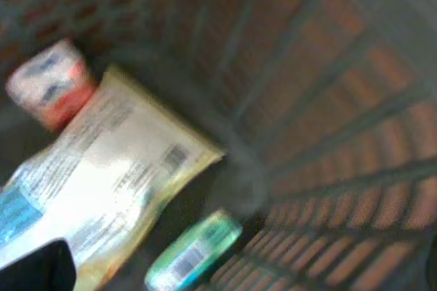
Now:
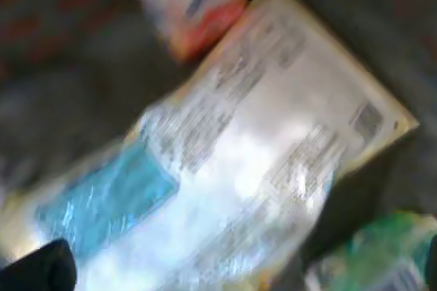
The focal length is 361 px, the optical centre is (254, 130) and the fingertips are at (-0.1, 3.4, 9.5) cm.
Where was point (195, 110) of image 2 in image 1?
[53, 162]
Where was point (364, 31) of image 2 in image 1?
[187, 96]
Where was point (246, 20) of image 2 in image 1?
[92, 100]
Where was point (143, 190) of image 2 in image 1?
[17, 216]
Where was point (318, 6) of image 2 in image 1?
[149, 82]
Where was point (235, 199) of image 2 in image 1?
[82, 215]
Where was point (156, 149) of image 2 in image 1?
[27, 190]
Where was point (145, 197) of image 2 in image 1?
[18, 220]
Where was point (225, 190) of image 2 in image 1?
[75, 210]
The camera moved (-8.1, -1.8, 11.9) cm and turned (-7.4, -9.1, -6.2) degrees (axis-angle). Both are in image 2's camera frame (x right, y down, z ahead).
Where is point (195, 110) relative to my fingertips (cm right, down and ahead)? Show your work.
Same point in image 1: (53, 162)
Lens distortion: small
With the camera's turn undone = (53, 162) rotated by (7.4, 9.1, 6.2) degrees = (123, 97)
Disparity in x = 123 - 195 = -72 px
Pixels from centre = 123 - 254 = -131 px
Depth = (focal length × move right - pixels from centre × move ahead) / disparity = (361 × (-8.1) - (-131) × 11.9) / (-72) = (-2924.1 - (-1558.9)) / (-72) = -1365.2 / (-72) = 19.0 cm
Right of the camera = (x - centre x) × depth / focal length = (195 - 254) × 19.0 / 361 = -3.1 cm
Down from the camera = (y - centre y) × depth / focal length = (110 - 130) × 19.0 / 361 = -1.1 cm
From the fingertips = (right, down, depth) - fingertips = (-3.1, -1.1, 19.0) - (-0.1, 3.4, 9.5) = (-3.0, -4.5, 9.5) cm
Would the fingertips close on that exact spot? no
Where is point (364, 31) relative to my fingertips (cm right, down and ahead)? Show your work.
Same point in image 1: (187, 96)
Lens distortion: small
With the camera's turn undone = (187, 96) rotated by (7.4, 9.1, 6.2) degrees = (251, 45)
Disparity in x = 251 - 364 = -113 px
Pixels from centre = 251 - 254 = -3 px
Depth = (focal length × move right - pixels from centre × move ahead) / disparity = (361 × (-8.1) - (-3) × 11.9) / (-113) = (-2924.1 - (-35.7)) / (-113) = -2888.4 / (-113) = 25.6 cm
Right of the camera ≈ 7.9 cm
Down from the camera ≈ -7.1 cm
From the fingertips = (right, down, depth) - fingertips = (7.9, -7.1, 25.6) - (-0.1, 3.4, 9.5) = (8.0, -10.5, 16.1) cm
Would the fingertips close on that exact spot? no
